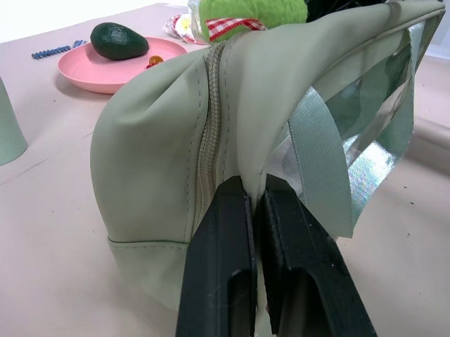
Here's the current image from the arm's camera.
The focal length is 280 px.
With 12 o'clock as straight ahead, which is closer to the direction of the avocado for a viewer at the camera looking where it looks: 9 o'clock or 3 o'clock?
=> 9 o'clock.
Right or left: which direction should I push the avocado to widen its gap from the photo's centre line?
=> Left.
